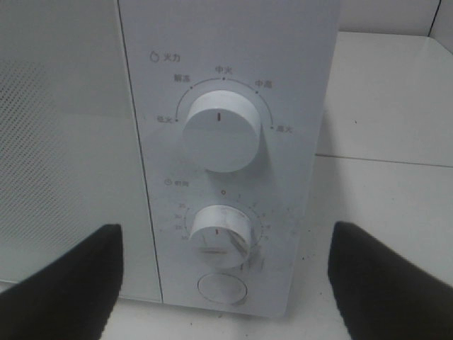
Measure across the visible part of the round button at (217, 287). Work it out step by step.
Actual size ≈ 3.5 cm
Edges: (197, 285), (246, 291)
Size in the image = √((246 - 197)² + (291 - 285)²) = 49 px
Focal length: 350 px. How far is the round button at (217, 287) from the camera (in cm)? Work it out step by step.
Depth = focal length × actual size / size in the image = 350 × 3.5 / 49 = 25.0 cm
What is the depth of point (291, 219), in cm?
20.8
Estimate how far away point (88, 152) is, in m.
0.20
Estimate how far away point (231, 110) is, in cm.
15.5
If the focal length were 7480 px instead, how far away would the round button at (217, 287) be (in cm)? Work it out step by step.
Depth = focal length × actual size / size in the image = 7480 × 3.5 / 49 = 534.3 cm
